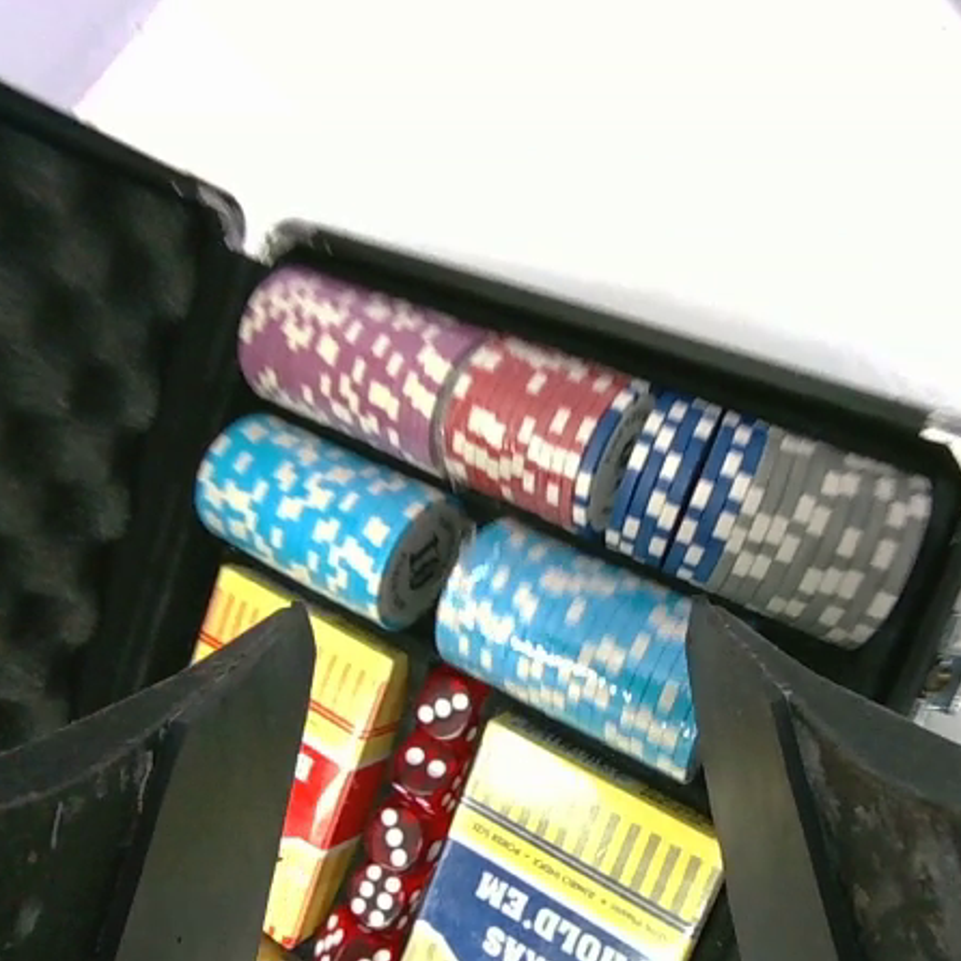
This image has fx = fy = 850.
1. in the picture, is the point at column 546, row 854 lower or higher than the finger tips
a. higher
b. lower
b
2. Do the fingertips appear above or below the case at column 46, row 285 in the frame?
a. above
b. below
b
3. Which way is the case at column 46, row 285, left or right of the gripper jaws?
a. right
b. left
b
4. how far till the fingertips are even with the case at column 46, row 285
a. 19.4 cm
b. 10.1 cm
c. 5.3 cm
b
